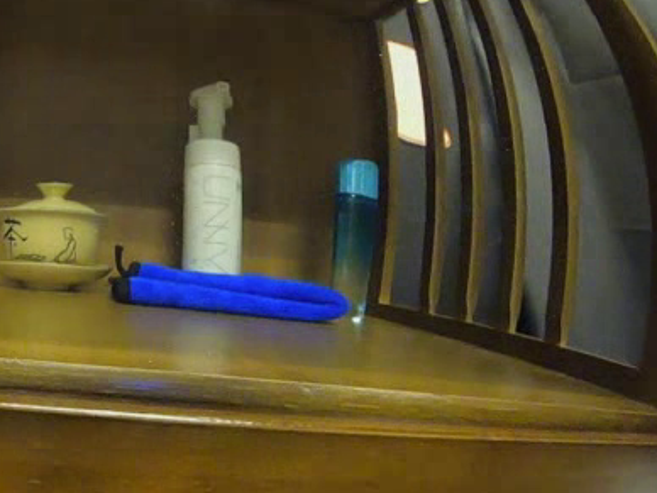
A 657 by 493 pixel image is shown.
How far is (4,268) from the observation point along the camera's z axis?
31.2cm

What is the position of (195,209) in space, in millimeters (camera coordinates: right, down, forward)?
(-96, -31, 407)

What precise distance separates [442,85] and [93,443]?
0.437 m

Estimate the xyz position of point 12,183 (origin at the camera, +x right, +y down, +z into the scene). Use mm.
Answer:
(-256, -72, 419)

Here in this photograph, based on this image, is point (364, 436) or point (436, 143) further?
point (436, 143)

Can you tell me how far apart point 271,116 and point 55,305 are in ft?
1.117

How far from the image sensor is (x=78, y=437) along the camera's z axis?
0.107 meters

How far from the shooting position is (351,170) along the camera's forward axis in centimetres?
44.7

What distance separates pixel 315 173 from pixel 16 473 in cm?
46.1

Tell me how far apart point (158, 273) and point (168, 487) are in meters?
0.219

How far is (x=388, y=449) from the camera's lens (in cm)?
14.1

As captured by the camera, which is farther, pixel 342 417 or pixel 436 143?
pixel 436 143

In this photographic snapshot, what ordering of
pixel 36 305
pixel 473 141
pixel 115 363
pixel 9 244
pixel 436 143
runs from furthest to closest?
pixel 436 143
pixel 473 141
pixel 9 244
pixel 36 305
pixel 115 363

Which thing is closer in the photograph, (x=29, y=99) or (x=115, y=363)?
(x=115, y=363)

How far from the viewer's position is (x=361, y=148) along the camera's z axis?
0.558 metres

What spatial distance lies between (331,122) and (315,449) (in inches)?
18.03

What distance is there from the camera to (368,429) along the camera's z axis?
139mm

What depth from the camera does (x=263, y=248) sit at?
0.509 meters

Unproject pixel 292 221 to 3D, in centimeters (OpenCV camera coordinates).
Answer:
(-3.3, -2.6, 52.2)

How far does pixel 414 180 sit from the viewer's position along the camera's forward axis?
51.7 cm

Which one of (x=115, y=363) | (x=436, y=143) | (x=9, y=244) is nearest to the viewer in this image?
(x=115, y=363)

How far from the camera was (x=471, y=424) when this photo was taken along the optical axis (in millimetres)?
159

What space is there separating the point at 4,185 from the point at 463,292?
38.1 centimetres
